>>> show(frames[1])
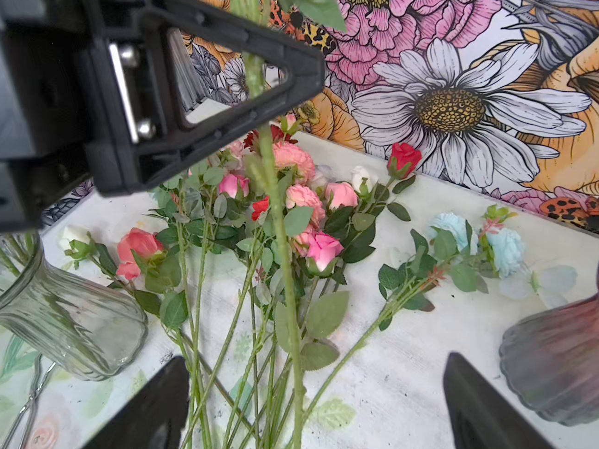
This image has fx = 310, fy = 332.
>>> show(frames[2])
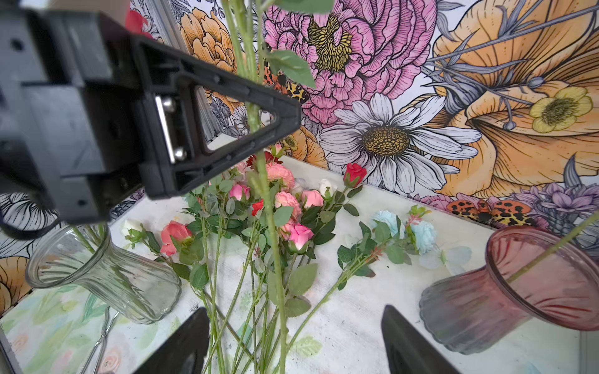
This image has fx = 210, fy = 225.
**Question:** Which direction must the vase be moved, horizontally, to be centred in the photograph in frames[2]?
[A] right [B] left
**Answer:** [B]

